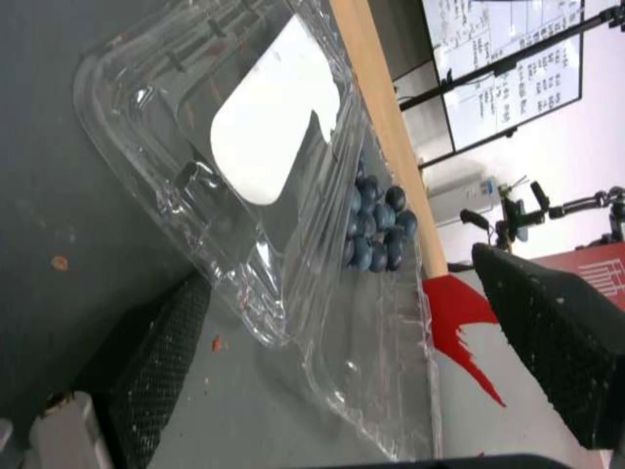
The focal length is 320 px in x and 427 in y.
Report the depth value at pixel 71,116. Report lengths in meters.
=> 0.091 meters
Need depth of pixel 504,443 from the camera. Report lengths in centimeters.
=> 34.1 centimeters
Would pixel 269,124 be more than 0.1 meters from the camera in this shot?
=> yes
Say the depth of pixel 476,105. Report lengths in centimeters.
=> 239.8 centimeters
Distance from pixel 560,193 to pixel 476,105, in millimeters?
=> 1080 millimeters
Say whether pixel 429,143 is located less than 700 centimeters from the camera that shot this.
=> yes
